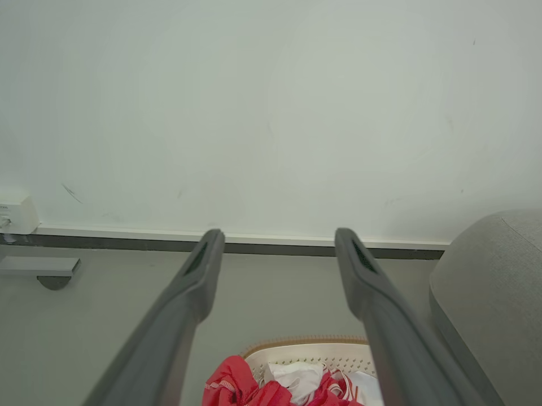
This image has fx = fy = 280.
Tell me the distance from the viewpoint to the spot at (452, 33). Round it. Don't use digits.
fifty-six centimetres
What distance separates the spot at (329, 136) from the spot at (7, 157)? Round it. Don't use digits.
seventy-five centimetres
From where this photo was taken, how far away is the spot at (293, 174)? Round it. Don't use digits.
seventy centimetres
